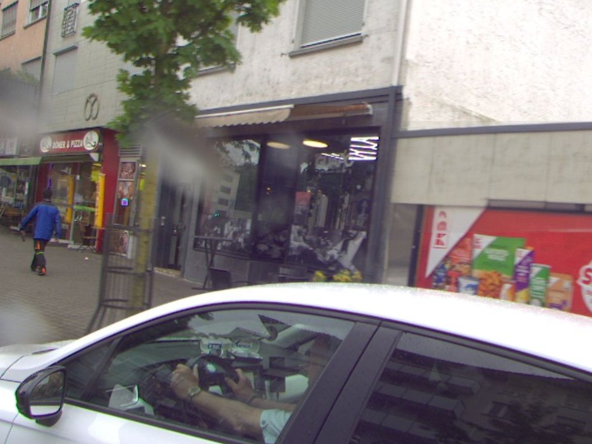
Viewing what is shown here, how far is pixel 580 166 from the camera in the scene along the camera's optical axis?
7.43m

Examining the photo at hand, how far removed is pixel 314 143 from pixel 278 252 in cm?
231

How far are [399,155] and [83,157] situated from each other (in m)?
12.3

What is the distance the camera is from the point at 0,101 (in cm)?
2291

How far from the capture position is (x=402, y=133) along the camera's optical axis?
10.0 metres

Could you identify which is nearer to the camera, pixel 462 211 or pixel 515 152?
pixel 515 152

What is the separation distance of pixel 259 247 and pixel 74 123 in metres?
10.4

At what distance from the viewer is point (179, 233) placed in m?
15.7

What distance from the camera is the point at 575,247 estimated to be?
24.1 feet

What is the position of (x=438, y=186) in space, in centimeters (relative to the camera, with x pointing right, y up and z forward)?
(211, 49, 917)

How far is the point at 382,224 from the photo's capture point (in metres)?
10.0

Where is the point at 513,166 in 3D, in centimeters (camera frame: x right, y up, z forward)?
(288, 71, 818)

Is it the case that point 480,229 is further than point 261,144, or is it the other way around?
point 261,144

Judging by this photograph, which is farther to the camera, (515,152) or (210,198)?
(210,198)

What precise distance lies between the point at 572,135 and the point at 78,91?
55.1 feet

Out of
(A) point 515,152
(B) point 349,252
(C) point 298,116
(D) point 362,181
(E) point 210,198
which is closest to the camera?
(A) point 515,152

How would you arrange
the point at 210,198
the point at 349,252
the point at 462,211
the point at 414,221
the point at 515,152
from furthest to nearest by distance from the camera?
the point at 210,198, the point at 349,252, the point at 414,221, the point at 462,211, the point at 515,152

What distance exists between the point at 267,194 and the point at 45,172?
11.3 metres

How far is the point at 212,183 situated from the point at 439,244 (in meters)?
7.12

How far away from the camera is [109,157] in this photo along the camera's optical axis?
19337 mm

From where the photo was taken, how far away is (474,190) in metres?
8.61

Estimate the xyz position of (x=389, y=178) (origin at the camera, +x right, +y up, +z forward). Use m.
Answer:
(1.51, 0.67, 10.06)

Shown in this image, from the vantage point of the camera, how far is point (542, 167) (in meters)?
7.85
